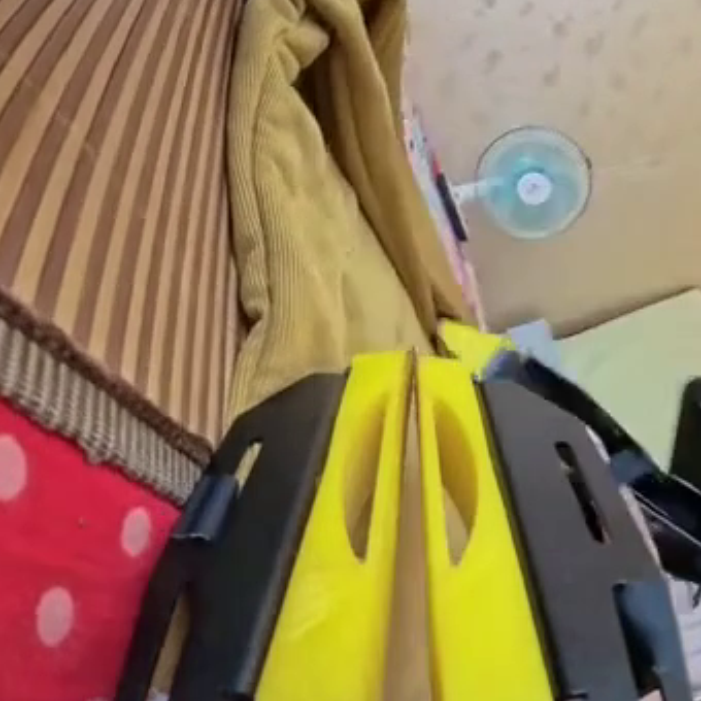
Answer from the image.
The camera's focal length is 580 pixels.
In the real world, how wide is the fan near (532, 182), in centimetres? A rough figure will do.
Roughly 38 centimetres.
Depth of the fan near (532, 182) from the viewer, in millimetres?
Around 1888 millimetres.
